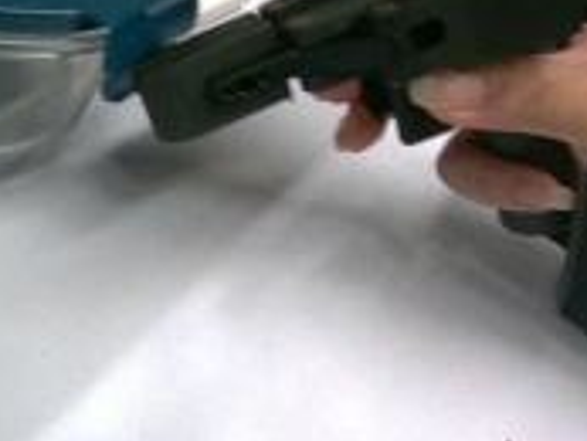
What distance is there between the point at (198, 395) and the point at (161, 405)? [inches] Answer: roughly 0.5 inches
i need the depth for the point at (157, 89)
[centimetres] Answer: roughly 19.8 centimetres
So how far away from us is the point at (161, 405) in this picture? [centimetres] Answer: roughly 20.5 centimetres
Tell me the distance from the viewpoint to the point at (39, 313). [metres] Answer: roughly 0.206 metres
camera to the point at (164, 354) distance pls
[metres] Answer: roughly 0.218 metres
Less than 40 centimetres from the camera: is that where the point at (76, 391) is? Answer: yes
